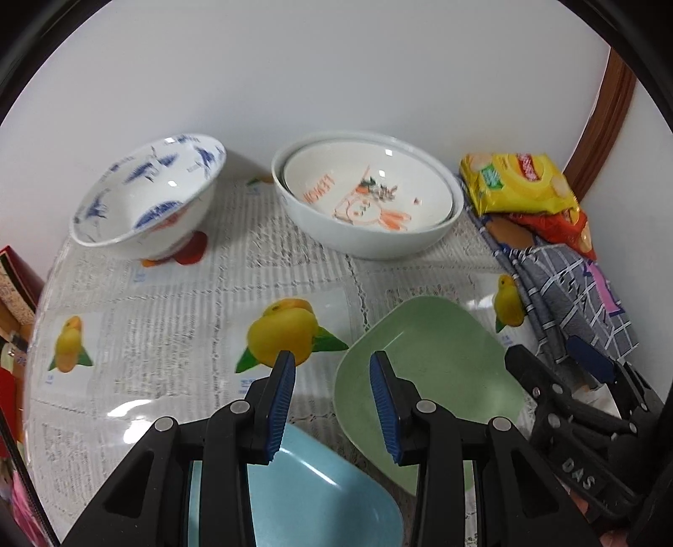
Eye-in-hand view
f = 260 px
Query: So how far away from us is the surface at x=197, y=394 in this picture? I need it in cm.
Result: 16.7
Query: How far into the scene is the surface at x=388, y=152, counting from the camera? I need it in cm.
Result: 28.9
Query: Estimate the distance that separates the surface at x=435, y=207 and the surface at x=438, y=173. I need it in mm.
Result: 46
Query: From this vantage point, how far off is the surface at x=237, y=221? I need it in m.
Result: 0.269
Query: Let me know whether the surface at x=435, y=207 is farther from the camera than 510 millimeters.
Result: no
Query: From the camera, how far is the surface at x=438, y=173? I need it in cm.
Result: 26.1
